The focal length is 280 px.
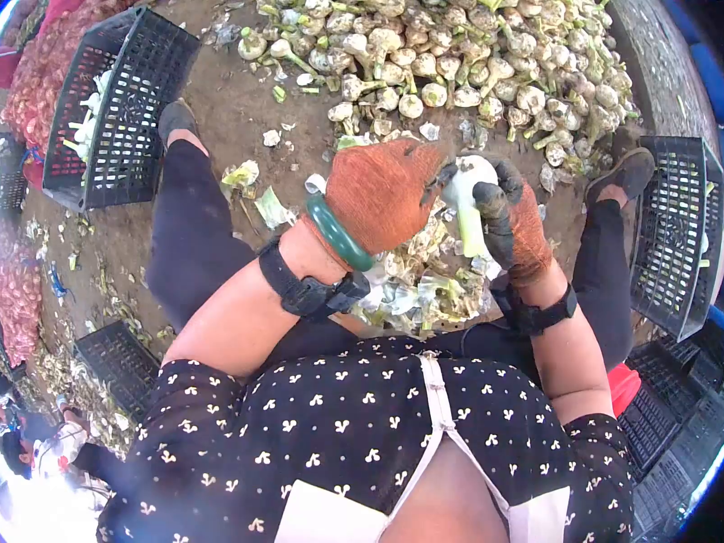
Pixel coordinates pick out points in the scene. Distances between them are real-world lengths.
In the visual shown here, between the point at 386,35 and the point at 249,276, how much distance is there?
453mm

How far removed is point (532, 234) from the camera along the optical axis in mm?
218

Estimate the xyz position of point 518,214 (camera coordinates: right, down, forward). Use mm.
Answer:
(140, -50, 215)

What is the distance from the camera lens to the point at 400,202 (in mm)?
174

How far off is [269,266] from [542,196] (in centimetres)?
59.5

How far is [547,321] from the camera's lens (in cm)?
23.8

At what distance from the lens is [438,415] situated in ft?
0.55

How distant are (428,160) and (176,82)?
2.087 ft

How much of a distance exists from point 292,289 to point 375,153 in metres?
0.12

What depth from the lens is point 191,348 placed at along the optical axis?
0.20 metres

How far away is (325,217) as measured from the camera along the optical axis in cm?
19.6

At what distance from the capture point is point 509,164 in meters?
0.22

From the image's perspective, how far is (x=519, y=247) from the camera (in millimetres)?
223

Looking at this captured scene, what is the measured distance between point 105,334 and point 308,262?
0.82 m

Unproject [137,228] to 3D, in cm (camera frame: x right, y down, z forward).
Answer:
(-59.0, -11.4, 55.0)

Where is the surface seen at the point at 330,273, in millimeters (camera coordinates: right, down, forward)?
(-24, 2, 208)

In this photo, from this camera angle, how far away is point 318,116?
19.45 inches

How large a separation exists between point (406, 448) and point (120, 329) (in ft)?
2.92
